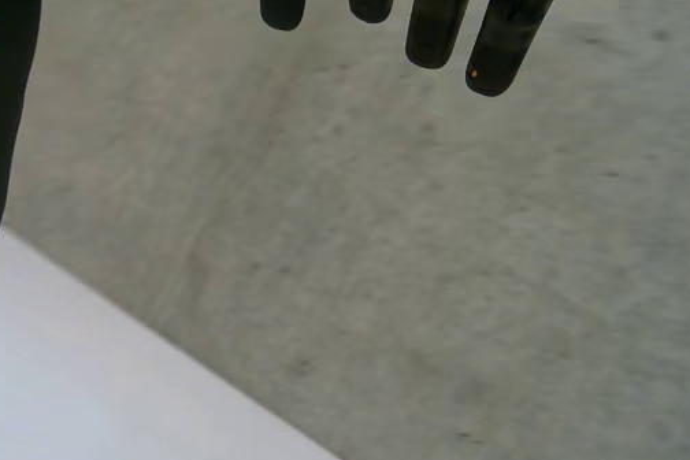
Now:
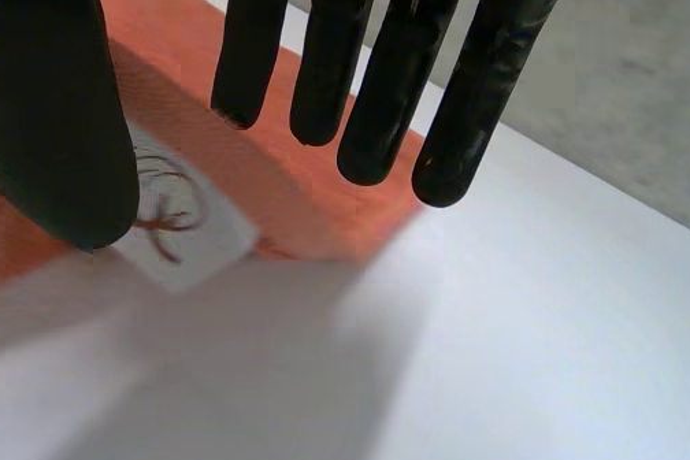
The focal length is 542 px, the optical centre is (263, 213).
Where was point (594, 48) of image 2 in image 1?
[435, 419]
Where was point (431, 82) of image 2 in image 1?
[303, 434]
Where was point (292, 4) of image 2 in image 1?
[177, 348]
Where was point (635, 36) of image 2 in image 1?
[465, 413]
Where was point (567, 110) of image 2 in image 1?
out of view
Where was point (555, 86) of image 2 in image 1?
[407, 448]
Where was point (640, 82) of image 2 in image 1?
[473, 452]
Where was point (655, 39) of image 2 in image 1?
[479, 417]
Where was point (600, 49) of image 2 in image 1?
[440, 421]
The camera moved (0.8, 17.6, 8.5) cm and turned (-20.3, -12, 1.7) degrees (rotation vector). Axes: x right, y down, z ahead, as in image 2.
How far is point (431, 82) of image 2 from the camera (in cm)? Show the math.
In image 1: (303, 434)
Lens distortion: small
Corrected for the turn = (303, 434) rotated by (20.3, 12, -1.7) degrees = (418, 232)
Disparity in y = 232 - 82 = 150 px
Pixels from centre = 232 - 213 = 19 px
Depth = (focal length × move down - pixels from centre × move ahead) / disparity = (542 × 17.6 - 19 × 8.5) / 150 = (9539.2 - 161.5) / 150 = 9377.7 / 150 = 62.5 cm
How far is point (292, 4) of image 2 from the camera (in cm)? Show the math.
In image 1: (177, 348)
Lens distortion: small
Corrected for the turn = (177, 348) rotated by (20.3, 12, -1.7) degrees = (294, 153)
Disparity in y = 153 - 4 = 149 px
Pixels from centre = 153 - 213 = -60 px
Depth = (focal length × move down - pixels from centre × move ahead) / disparity = (542 × 17.6 - (-60) × 8.5) / 149 = (9539.2 - (-510)) / 149 = 10049.2 / 149 = 67.4 cm
